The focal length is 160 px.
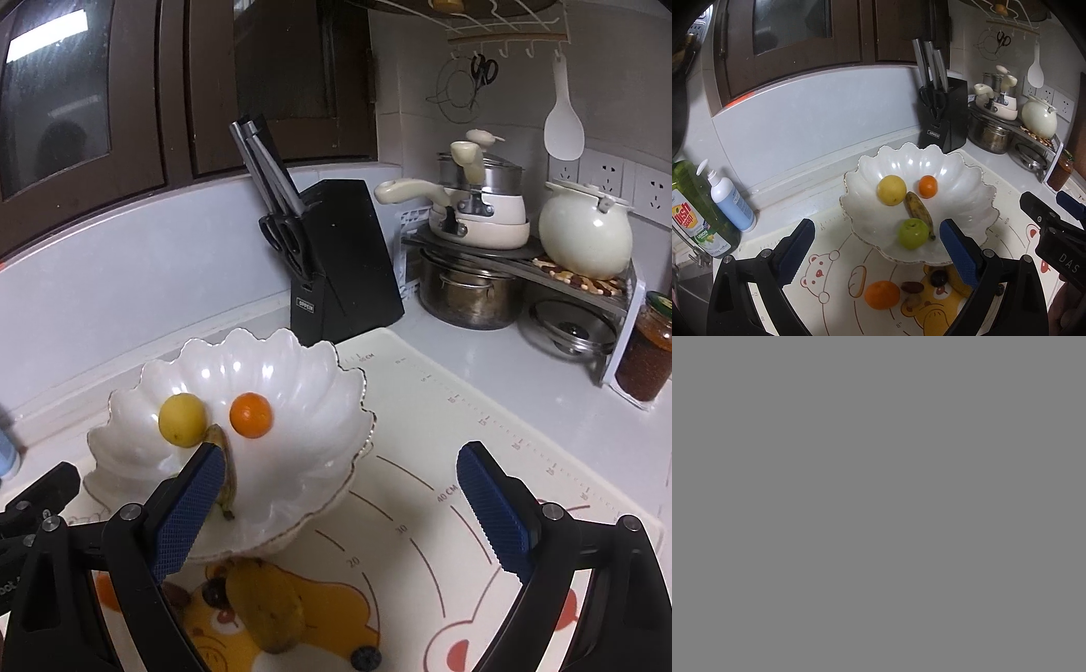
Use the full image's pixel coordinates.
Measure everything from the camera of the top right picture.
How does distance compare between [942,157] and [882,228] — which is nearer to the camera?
[882,228]

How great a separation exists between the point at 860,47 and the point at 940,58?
0.214m

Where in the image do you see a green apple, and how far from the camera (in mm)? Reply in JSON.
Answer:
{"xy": [913, 233], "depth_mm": 217}

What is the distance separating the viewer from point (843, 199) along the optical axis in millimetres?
249

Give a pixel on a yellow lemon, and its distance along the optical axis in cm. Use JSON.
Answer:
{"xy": [891, 190], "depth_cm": 28.1}

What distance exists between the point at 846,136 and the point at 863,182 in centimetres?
12.8

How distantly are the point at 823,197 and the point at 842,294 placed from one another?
0.713 ft

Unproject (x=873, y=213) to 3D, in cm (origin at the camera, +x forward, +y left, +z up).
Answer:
(29.5, 0.7, -7.1)

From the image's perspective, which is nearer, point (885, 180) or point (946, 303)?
point (946, 303)

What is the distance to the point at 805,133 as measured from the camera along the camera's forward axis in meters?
0.311

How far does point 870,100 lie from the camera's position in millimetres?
352

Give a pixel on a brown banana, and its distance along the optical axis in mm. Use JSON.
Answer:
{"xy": [919, 212], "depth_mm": 263}

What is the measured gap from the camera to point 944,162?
34.9 cm

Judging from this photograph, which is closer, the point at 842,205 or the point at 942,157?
the point at 842,205

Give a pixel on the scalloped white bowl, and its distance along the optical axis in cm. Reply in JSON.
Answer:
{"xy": [969, 180], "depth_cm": 30.3}

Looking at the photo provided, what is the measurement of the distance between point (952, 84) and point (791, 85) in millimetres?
369

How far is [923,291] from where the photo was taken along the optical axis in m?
0.185

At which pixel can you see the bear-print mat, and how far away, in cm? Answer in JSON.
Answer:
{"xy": [832, 261], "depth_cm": 23.1}

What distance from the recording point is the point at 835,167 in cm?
38.4

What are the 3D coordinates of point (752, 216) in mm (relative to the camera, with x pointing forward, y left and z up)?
(268, 280, -92)

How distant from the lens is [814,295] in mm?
181

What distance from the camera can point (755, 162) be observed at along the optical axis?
0.272 metres
